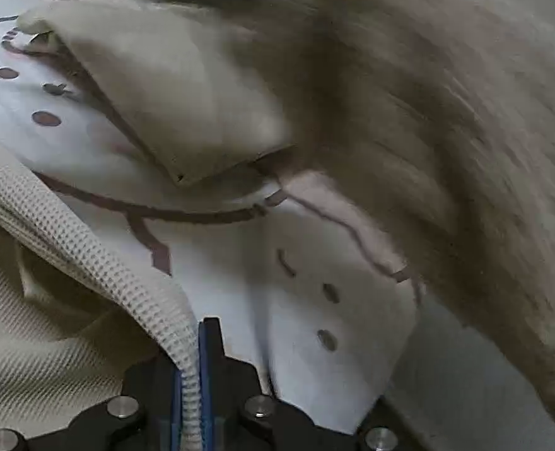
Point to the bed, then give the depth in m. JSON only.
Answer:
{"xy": [3, 2], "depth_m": 0.361}

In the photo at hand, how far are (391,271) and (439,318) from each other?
0.309 ft

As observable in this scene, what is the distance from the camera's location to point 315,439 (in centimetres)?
6.8

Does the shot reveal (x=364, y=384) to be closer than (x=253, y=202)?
Yes

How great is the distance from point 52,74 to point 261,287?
0.928ft

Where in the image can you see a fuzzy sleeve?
(476,128)

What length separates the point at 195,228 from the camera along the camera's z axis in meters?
0.272

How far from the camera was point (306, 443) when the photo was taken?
2.65 inches

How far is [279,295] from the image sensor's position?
26.8 cm

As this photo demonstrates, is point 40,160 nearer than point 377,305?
Yes

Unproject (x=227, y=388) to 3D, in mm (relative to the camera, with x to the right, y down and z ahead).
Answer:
(-11, 38, 86)

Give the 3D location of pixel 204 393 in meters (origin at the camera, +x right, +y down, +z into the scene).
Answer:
(-0.016, 0.039, 0.084)

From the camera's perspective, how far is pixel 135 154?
29.2cm

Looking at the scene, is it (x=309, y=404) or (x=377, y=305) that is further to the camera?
(x=377, y=305)

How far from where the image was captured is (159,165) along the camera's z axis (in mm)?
299

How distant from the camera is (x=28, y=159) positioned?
0.735 ft

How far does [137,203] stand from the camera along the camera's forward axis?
0.256 meters

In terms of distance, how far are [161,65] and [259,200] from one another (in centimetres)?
15.4

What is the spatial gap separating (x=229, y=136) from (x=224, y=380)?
24.7 cm
